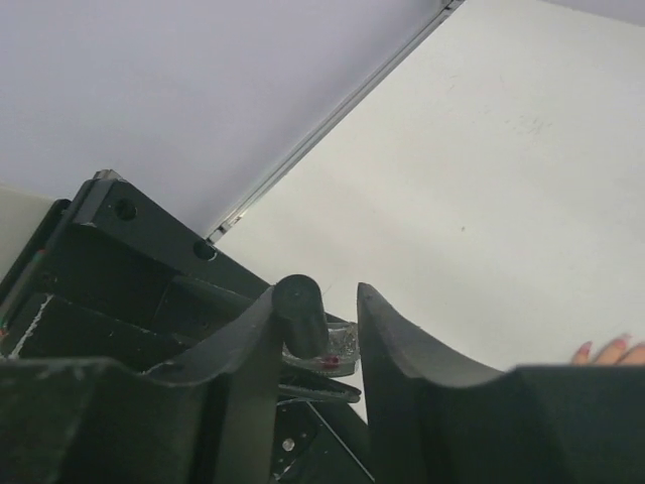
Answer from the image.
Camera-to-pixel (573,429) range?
3 cm

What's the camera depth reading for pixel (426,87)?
66 cm

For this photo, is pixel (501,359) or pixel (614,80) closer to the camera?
pixel (501,359)

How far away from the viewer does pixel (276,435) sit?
48 cm

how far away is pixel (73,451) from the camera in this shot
3 cm

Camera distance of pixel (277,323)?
12 cm

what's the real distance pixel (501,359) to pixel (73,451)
49 cm

